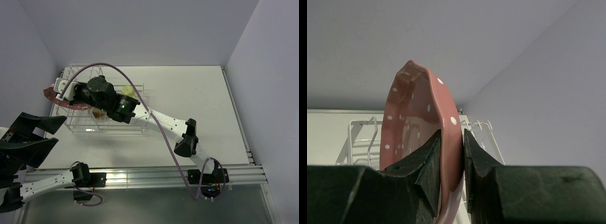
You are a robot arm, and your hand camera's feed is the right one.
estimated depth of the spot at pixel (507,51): 581 millimeters.
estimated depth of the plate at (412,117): 232 millimeters.
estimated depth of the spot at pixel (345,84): 466 millimeters.
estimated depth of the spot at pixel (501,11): 436 millimeters.
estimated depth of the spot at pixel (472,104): 787 millimeters.
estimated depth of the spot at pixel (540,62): 568 millimeters.
